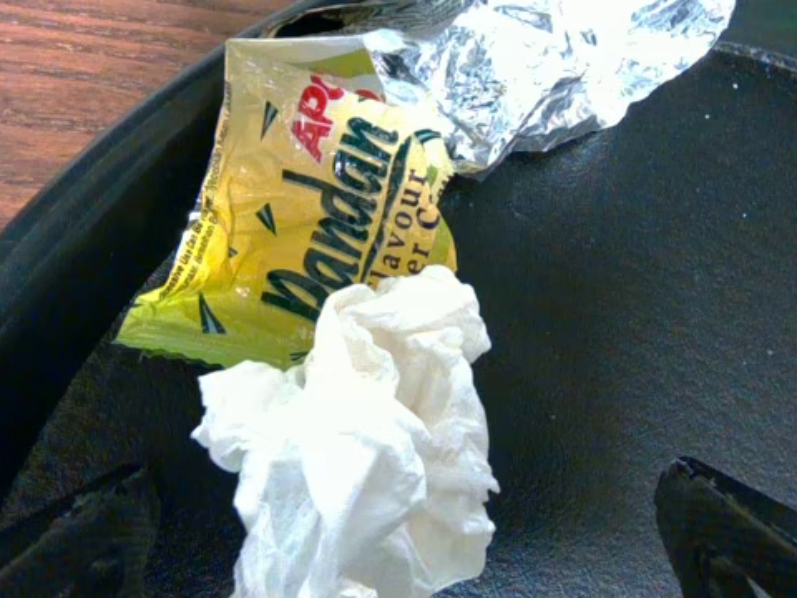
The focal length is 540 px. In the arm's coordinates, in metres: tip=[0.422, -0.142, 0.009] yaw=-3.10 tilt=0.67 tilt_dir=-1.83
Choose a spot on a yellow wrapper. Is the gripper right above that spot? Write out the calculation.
Yellow wrapper: pixel (314, 218)
Spot straight below the gripper: (403, 491)
Offset right in the image ≈ -0.018 m
Offset up in the image ≈ 0.046 m
Image right, in the arm's axes = (cos(yaw), sin(yaw)) = (cos(-3.10), sin(-3.10)) = (-0.999, -0.042)
Image up, in the arm's axes = (-sin(yaw), cos(yaw)) = (0.042, -0.999)
Move = offset right · image right + offset up · image up = -0.018 · (-0.999, -0.042) + 0.046 · (0.042, -0.999) = (0.020, -0.045) m
New position = tip + move = (0.422, -0.142) + (0.020, -0.045) = (0.442, -0.187) m
Length of the move = √(0.020² + (-0.045)²) = 0.049 m
Lined up (within 0.02 m)? 0.049 ≥ 0.02, so no
